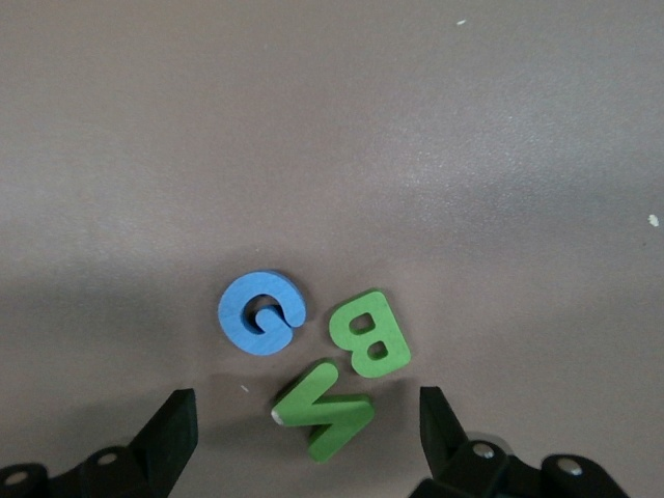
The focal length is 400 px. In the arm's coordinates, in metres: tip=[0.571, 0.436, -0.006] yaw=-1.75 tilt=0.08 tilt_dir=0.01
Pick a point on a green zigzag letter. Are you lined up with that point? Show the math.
Green zigzag letter: at (342, 415)
Spot straight below the gripper: (308, 396)
Gap right in the image ~ 0.014 m
Gap up in the image ~ -0.003 m
Image right, in the arm's axes = (cos(yaw), sin(yaw)) = (cos(-1.75), sin(-1.75)) = (-0.178, -0.984)
Image up, in the arm's axes = (-sin(yaw), cos(yaw)) = (0.984, -0.178)
Move = gap right * image right + gap up * image up = 0.014 * (-0.178, -0.984) + (-0.003) * (0.984, -0.178) = (-0.005, -0.013) m
Goal = tip + move = (0.571, 0.436) + (-0.005, -0.013) = (0.566, 0.423) m
Length of the move = sqrt((-0.005)**2 + (-0.013)**2) = 0.014 m
Lined up (within 0.02 m)? 0.014 < 0.02, so yes
